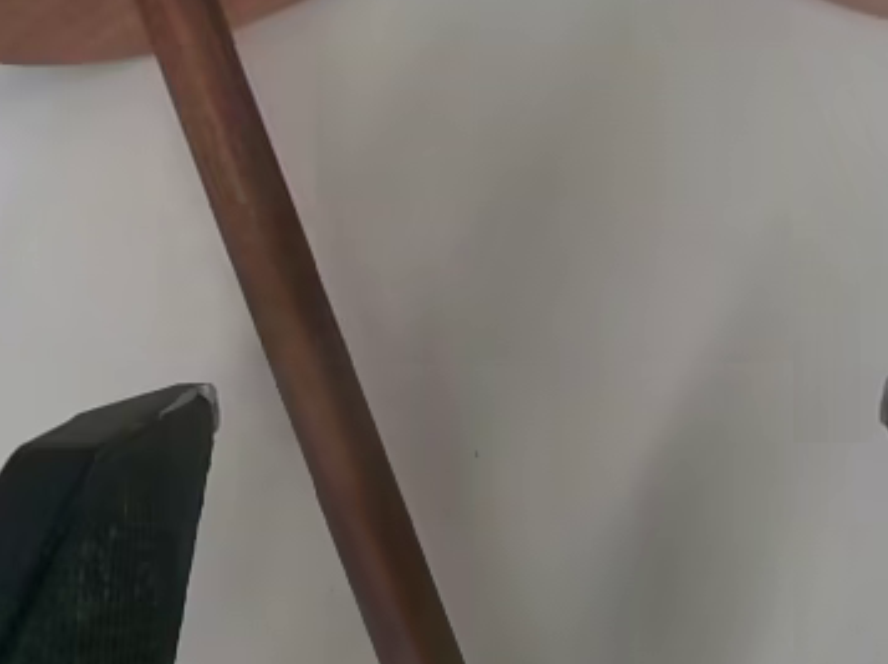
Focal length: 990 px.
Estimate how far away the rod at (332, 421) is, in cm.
12.9
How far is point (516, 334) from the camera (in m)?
0.175
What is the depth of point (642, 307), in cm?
17.4
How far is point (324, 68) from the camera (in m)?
0.190
